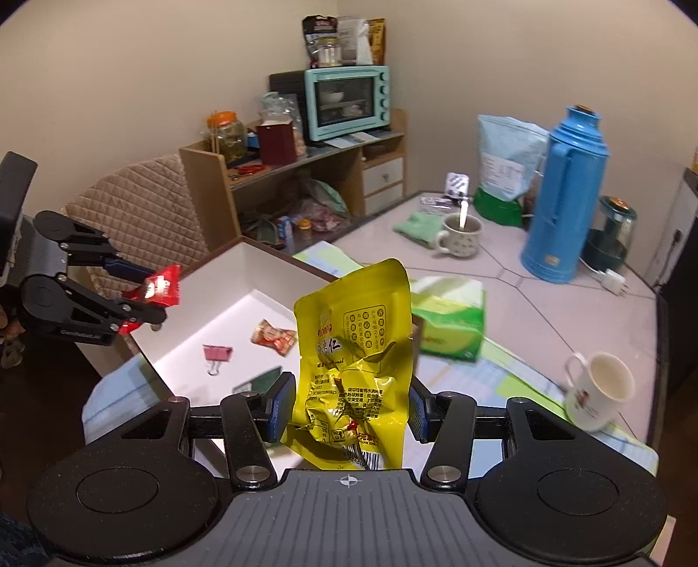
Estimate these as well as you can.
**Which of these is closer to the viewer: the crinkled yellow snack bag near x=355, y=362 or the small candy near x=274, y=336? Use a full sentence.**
Comparing the crinkled yellow snack bag near x=355, y=362 and the small candy near x=274, y=336, the smaller distance from the camera belongs to the crinkled yellow snack bag.

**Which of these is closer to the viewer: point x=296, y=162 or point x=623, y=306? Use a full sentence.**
Comparing point x=296, y=162 and point x=623, y=306, the smaller distance from the camera belongs to point x=623, y=306.

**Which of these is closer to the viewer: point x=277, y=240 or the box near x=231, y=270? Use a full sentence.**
Comparing point x=277, y=240 and the box near x=231, y=270, the smaller distance from the camera belongs to the box near x=231, y=270.

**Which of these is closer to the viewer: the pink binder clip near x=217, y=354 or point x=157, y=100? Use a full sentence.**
Comparing the pink binder clip near x=217, y=354 and point x=157, y=100, the smaller distance from the camera belongs to the pink binder clip near x=217, y=354.

